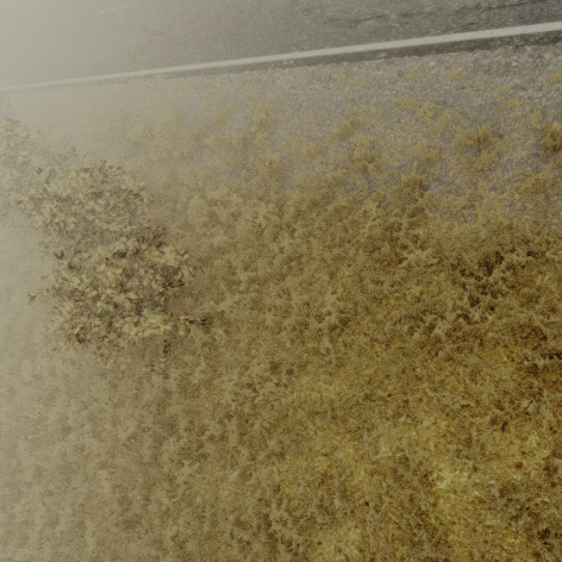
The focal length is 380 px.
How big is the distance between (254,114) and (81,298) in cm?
594

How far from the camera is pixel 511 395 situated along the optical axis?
5.32 m

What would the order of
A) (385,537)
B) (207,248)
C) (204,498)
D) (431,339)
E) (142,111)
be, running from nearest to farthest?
(385,537) < (431,339) < (204,498) < (207,248) < (142,111)

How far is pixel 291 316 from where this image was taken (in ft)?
22.6

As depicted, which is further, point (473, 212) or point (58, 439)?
point (58, 439)

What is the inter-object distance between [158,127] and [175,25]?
16.9 feet

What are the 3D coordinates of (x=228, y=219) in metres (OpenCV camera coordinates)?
(-1.26, -1.41, 9.06)

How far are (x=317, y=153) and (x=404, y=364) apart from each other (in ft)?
16.3

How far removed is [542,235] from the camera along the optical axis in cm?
586

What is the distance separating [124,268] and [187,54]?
9.45 meters

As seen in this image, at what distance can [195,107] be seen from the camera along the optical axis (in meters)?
11.6

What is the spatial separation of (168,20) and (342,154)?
1018cm

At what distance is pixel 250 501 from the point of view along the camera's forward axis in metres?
5.82

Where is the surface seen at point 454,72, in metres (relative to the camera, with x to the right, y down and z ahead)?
(3.29, -3.95, 7.77)

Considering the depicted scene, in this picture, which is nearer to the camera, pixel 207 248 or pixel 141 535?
pixel 141 535

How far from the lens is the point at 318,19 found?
404 inches

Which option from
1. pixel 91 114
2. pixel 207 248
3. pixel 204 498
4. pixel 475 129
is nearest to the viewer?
pixel 204 498

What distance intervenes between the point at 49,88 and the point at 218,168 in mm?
12885

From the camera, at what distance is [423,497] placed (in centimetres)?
490

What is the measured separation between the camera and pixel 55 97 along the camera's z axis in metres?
16.7

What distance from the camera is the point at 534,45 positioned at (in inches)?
290

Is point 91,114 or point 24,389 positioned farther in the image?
point 91,114

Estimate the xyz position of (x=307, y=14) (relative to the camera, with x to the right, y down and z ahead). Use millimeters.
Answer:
(669, -6869, 10531)
